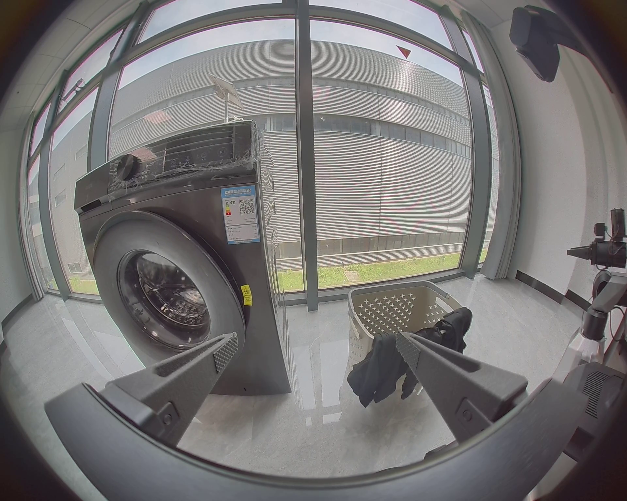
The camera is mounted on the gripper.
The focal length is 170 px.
Compared with pixel (412,381), pixel (448,178) is farther from the lens by 705 mm.
From pixel (227,289) to pixel (412,381) it is 509 mm.
In camera coordinates, pixel (397,383) has a depth of 407 mm.
